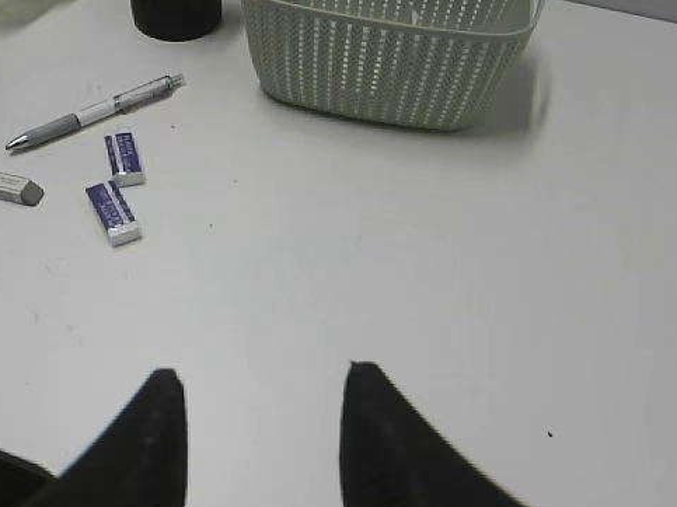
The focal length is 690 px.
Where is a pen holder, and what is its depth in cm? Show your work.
Position in the image: (177, 0)
Edges: (132, 3), (220, 3)
Apparent span = 220 − 132 = 88 px
True span ≈ 7.3 cm
Distance from the camera = focal length × true span / apparent span = 690 × 7.3 / 88 = 57.2 cm
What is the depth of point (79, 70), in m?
0.551
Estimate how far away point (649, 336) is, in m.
0.404
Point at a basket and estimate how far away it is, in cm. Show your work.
Position in the image: (409, 46)
Edges: (250, 48), (523, 48)
Apparent span = 523 − 250 = 273 px
True span ≈ 18.8 cm
Distance from the camera = focal length × true span / apparent span = 690 × 18.8 / 273 = 47.5 cm
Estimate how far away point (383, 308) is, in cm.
41.3
